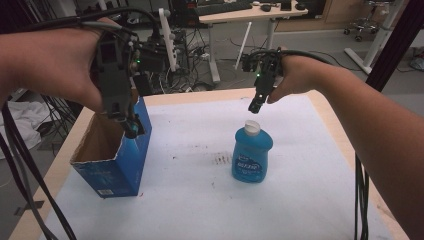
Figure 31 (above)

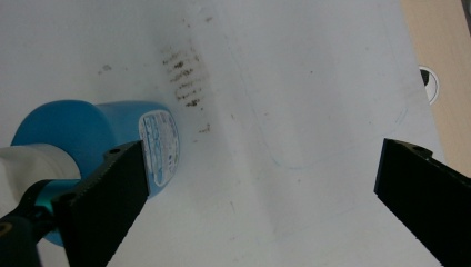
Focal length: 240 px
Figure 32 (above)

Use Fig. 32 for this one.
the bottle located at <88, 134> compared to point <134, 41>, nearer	the bottle located at <88, 134>
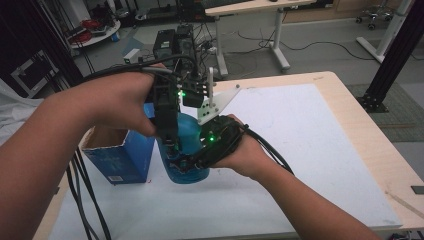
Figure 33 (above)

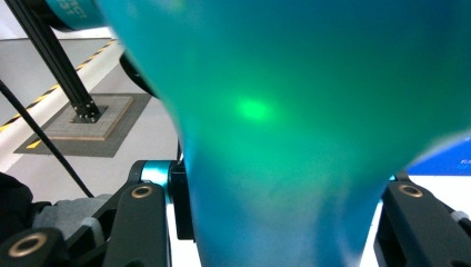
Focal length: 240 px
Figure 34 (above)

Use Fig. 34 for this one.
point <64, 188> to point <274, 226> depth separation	1041 mm
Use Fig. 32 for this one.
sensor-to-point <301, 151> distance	284 mm
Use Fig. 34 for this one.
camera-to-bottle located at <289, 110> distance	51 mm
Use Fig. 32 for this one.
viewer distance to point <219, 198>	284 mm
